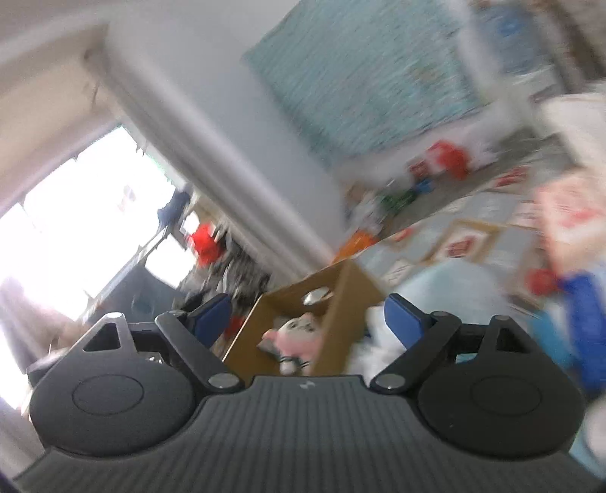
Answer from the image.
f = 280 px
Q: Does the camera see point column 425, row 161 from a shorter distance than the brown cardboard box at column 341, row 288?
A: No
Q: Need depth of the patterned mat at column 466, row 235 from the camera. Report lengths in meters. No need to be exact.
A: 0.51
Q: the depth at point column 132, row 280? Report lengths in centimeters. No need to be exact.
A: 228
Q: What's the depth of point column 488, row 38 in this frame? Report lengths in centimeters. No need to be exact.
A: 95
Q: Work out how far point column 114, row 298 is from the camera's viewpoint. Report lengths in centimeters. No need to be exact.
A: 210
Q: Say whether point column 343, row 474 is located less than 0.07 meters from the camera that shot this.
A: Yes
